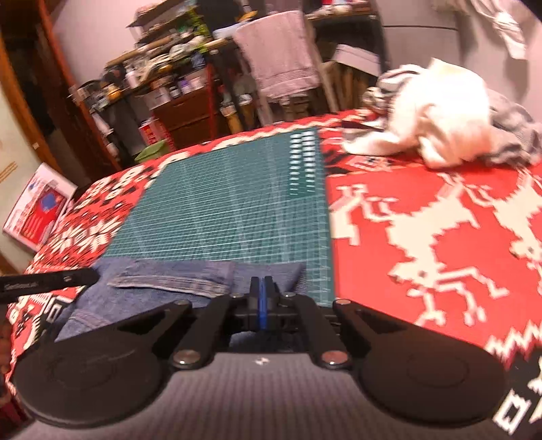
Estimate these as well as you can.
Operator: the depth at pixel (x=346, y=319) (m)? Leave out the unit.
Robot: 0.074
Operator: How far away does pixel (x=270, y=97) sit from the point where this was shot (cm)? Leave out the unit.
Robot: 102.7
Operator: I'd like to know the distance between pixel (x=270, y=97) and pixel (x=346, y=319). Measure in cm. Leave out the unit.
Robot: 112.2
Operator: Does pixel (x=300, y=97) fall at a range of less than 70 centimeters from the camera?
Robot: No.
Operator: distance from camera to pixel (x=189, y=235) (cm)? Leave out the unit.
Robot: 27.3
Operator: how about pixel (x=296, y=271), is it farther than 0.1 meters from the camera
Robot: Yes.
